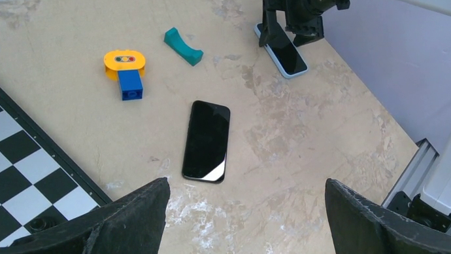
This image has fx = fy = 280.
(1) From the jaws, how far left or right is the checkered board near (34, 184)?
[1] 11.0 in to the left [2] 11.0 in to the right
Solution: 1
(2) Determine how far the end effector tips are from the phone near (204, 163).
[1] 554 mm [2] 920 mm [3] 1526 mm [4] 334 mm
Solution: 4
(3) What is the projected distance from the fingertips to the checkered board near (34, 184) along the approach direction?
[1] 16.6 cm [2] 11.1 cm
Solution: 2
